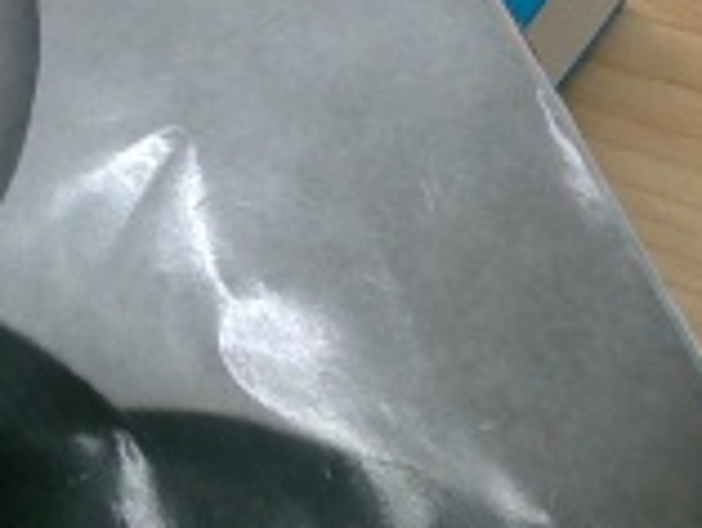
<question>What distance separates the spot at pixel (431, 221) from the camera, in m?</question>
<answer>0.101 m</answer>
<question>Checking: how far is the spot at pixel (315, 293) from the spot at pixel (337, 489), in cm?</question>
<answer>1.9 cm</answer>
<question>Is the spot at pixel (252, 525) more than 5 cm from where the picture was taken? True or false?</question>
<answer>true</answer>
